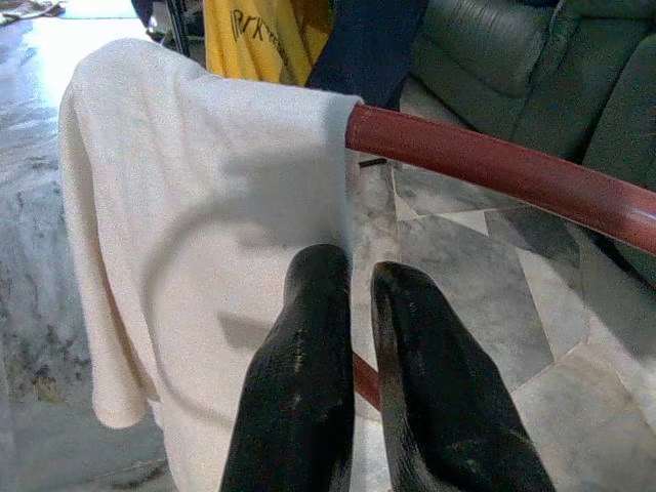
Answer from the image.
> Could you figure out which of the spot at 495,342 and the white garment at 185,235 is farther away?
The spot at 495,342
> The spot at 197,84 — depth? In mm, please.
Approx. 110 mm
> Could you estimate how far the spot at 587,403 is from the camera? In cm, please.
Approx. 81.4 cm
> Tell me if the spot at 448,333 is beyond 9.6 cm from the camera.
No
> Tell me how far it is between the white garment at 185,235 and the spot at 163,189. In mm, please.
Approx. 16 mm
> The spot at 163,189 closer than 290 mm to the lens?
Yes
